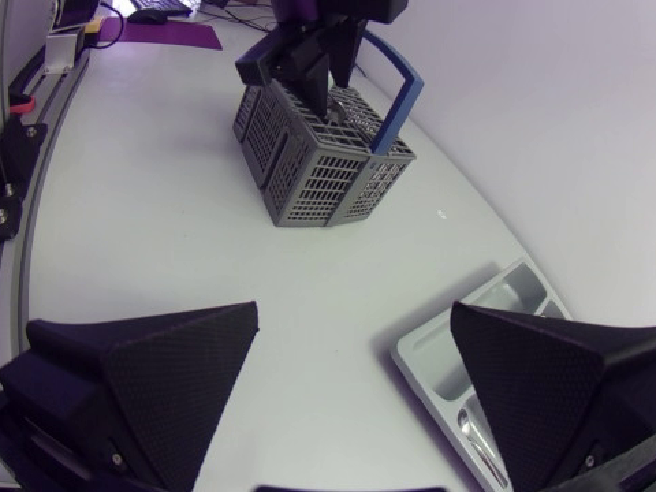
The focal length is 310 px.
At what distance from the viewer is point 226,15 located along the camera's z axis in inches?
35.21

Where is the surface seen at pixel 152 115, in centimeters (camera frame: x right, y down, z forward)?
(-26.3, -18.5, 37.4)

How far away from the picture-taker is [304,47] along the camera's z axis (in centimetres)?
18.3

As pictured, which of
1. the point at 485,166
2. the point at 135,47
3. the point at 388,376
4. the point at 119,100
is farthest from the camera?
the point at 485,166

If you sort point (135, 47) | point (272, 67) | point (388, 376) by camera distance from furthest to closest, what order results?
1. point (135, 47)
2. point (388, 376)
3. point (272, 67)

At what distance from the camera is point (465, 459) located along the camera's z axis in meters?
0.22

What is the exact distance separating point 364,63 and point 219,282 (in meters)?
1.05

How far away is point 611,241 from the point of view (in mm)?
480

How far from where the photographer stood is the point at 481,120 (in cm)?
70.8

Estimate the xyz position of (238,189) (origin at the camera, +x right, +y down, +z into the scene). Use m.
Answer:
(-0.109, -0.067, 0.362)

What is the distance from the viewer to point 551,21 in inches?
18.47

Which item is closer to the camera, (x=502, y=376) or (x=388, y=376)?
(x=502, y=376)

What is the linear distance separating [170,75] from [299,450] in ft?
1.98

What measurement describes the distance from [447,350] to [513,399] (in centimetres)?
30.4

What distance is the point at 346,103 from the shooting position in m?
0.37

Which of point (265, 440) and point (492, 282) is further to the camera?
point (492, 282)

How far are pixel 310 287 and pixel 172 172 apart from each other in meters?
0.21

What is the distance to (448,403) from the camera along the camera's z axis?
0.807ft

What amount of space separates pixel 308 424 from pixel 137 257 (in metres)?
0.21

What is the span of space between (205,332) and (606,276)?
0.79 meters

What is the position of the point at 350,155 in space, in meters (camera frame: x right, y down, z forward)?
(0.021, -0.087, 0.289)

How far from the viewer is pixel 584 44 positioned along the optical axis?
42.4cm

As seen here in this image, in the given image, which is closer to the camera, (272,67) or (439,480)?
(272,67)
